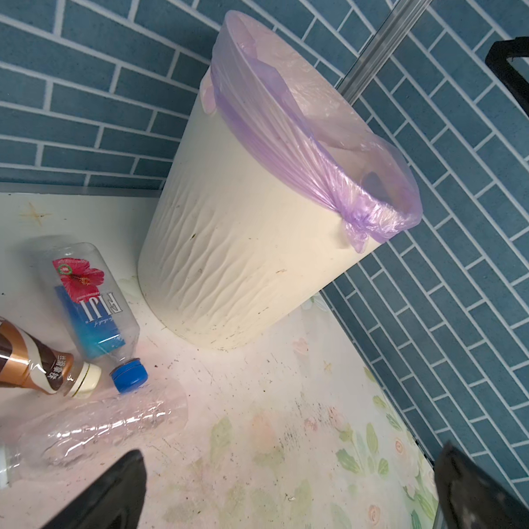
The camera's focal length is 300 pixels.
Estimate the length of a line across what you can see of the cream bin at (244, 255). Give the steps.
True size ≈ 36.9 cm
Edge pixels: (145, 300), (343, 97)
Apparent size = √((343 − 145)² + (300 − 97)²) = 284 px
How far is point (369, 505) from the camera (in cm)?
46.8
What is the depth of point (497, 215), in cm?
52.4
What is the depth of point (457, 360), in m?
0.614
